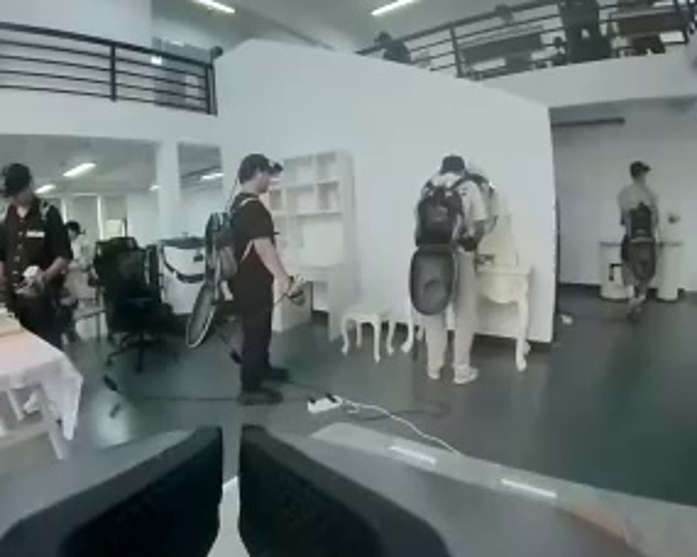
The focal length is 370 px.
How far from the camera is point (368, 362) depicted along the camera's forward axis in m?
3.175

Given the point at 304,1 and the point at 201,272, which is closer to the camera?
the point at 201,272

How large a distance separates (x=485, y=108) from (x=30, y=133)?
434.1 centimetres

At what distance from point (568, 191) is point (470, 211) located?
125.89 inches

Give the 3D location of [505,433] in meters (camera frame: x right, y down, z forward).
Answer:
(0.960, 0.916, 2.192)

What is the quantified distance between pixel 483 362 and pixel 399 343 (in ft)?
2.583

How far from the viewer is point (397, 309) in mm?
3873

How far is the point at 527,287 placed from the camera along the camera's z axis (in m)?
2.938

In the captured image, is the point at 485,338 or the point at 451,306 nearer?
the point at 451,306

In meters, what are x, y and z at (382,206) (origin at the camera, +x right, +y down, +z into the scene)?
(0.357, -0.715, 3.745)

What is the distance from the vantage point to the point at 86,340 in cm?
328.2

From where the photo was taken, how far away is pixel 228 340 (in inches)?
135.58

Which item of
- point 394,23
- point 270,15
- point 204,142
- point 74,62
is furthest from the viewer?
point 394,23

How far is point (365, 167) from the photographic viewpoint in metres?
3.734

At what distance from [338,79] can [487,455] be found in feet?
11.682

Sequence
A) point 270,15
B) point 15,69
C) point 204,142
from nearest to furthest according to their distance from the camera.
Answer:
1. point 15,69
2. point 204,142
3. point 270,15

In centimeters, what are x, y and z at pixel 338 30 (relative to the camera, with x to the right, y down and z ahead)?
(5.6, -523.3, 696.4)

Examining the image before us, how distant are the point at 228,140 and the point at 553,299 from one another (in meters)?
4.027

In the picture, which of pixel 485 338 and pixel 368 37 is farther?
pixel 368 37

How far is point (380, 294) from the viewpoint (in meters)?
3.925

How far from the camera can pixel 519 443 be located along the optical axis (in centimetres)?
210.0

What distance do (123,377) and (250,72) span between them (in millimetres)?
3788

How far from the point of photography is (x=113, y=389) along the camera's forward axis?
7.851 ft
